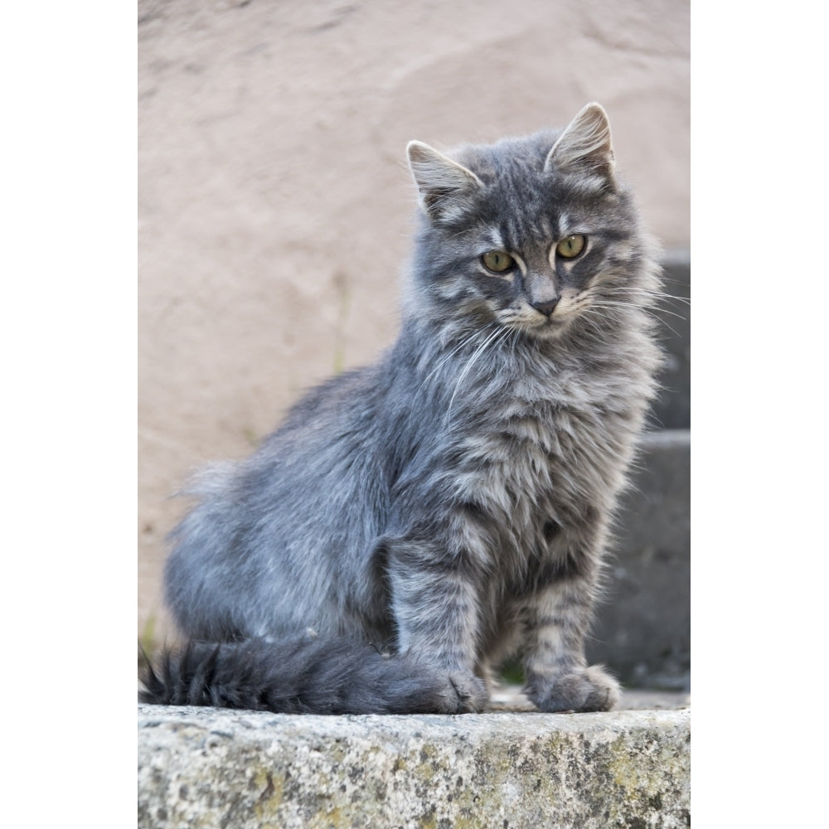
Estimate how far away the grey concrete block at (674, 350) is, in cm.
187.3
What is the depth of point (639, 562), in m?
1.814
